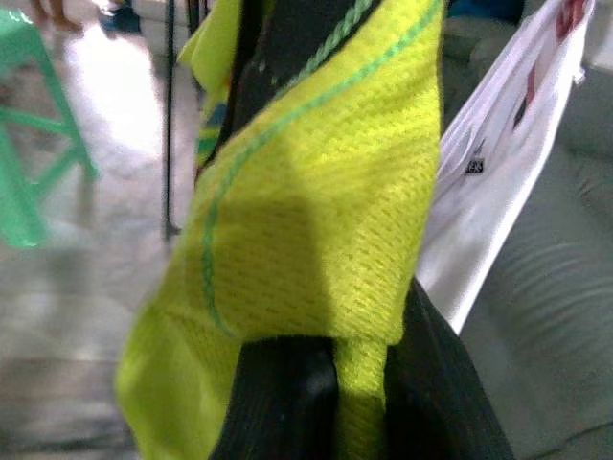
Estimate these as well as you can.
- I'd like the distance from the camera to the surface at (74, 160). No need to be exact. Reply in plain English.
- I'd say 99 cm.
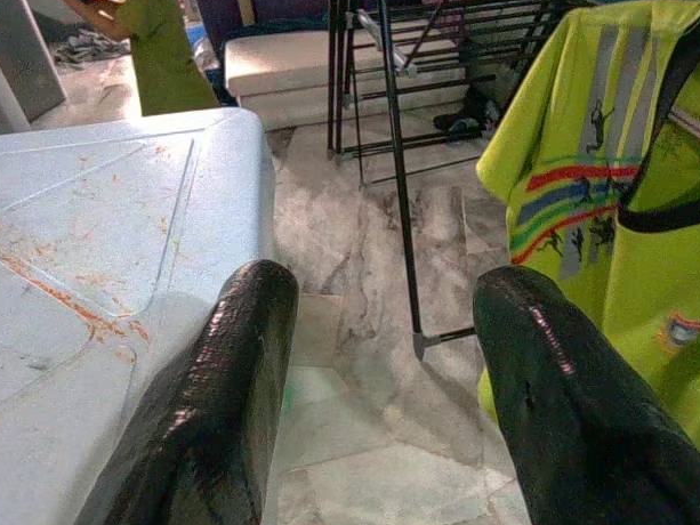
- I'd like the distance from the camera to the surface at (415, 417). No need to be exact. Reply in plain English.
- I'd say 88 cm.
